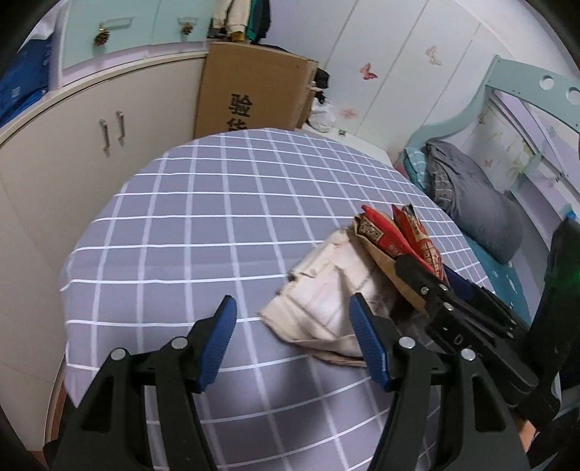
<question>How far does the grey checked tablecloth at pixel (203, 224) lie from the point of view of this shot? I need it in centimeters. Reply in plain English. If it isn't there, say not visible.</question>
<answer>Approximately 18.8 cm.</answer>
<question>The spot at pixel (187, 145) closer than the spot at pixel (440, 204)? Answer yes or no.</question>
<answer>Yes</answer>
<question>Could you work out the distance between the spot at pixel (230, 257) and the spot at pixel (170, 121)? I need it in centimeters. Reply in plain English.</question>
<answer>I'd say 87.3 cm.</answer>
